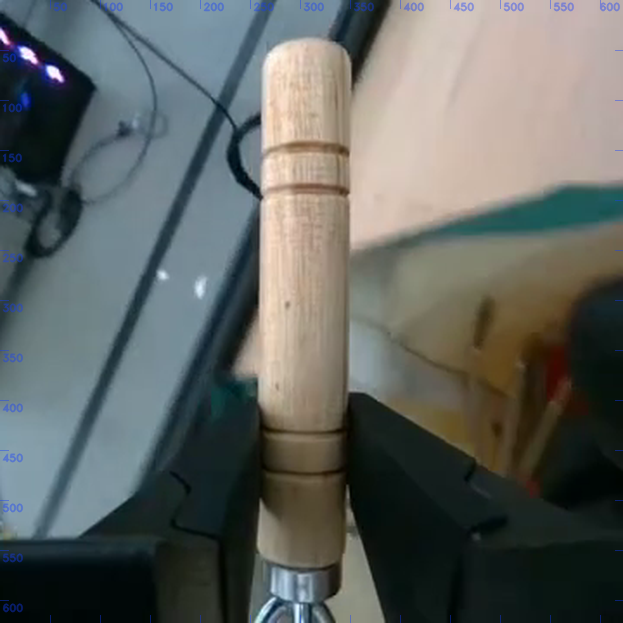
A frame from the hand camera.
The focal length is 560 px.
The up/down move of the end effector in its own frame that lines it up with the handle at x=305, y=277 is 29 mm up.
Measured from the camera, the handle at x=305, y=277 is 95 mm away.
